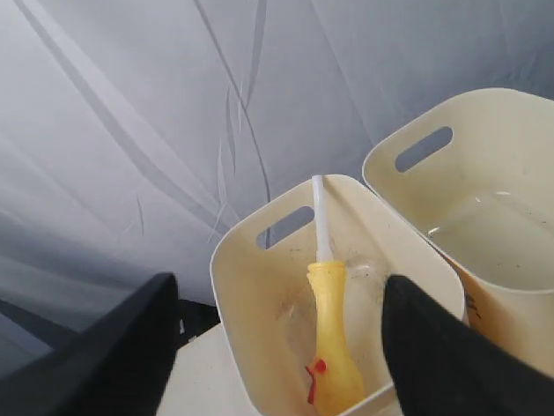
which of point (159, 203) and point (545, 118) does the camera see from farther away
It's point (159, 203).
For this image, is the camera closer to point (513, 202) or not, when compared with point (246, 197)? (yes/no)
yes
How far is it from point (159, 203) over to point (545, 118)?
Just about 49.6 centimeters.
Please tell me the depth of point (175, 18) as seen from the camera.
Somewhere near 50.0 centimeters.
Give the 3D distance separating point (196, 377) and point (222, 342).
The distance is about 5.0 centimeters.
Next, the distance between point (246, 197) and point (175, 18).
Around 28.0 centimeters.
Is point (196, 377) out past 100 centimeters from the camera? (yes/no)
no
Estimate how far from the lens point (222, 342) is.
Approximately 56.9 centimeters.
